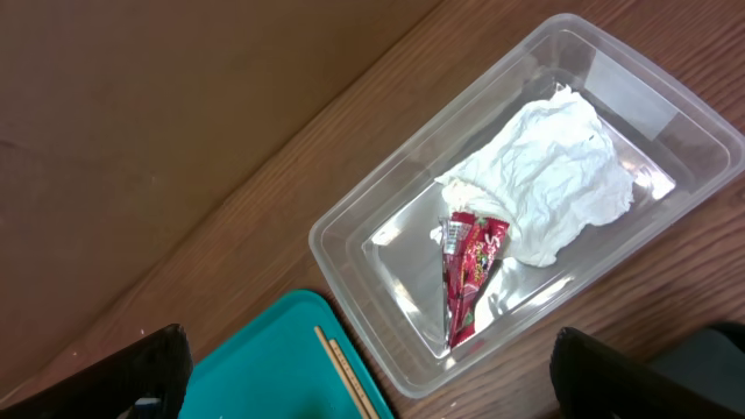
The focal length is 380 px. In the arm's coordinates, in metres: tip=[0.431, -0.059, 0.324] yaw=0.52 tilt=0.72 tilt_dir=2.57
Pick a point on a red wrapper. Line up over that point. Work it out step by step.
Red wrapper: at (474, 234)
Spot straight below the gripper: (489, 300)
Offset right in the picture ~ -0.006 m
Offset up in the picture ~ 0.064 m
Picture right, in the arm's axes = (cos(yaw), sin(yaw)) = (cos(0.52), sin(0.52)) = (0.868, 0.497)
Picture up, in the arm's axes = (-sin(yaw), cos(yaw)) = (-0.497, 0.868)
Move = offset right * picture right + offset up * picture up = -0.006 * (0.868, 0.497) + 0.064 * (-0.497, 0.868) = (-0.037, 0.053) m
Target = tip + move = (0.431, -0.059) + (-0.037, 0.053) = (0.394, -0.006) m
Length of the move = sqrt((-0.037)**2 + 0.053**2) = 0.065 m
Lined up before moving (within 0.02 m)? 0.065 >= 0.02, so no
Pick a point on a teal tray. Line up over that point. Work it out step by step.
Teal tray: at (268, 377)
Spot straight below the gripper: (489, 300)
Offset right in the picture ~ -0.277 m
Offset up in the picture ~ -0.104 m
Picture right, in the arm's axes = (cos(yaw), sin(yaw)) = (cos(0.52), sin(0.52)) = (0.868, 0.497)
Picture up, in the arm's axes = (-sin(yaw), cos(yaw)) = (-0.497, 0.868)
Move = offset right * picture right + offset up * picture up = -0.277 * (0.868, 0.497) + (-0.104) * (-0.497, 0.868) = (-0.189, -0.228) m
Target = tip + move = (0.431, -0.059) + (-0.189, -0.228) = (0.242, -0.287) m
Length of the move = sqrt((-0.189)**2 + (-0.228)**2) = 0.296 m
Lined up before moving (within 0.02 m)? 0.296 >= 0.02, so no
